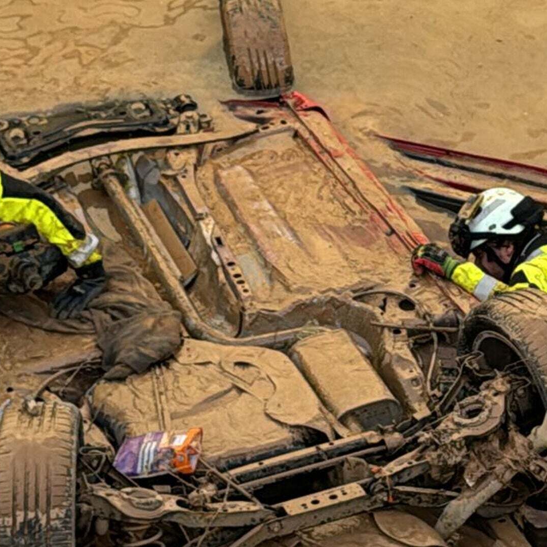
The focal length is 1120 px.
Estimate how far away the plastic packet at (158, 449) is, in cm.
462.5
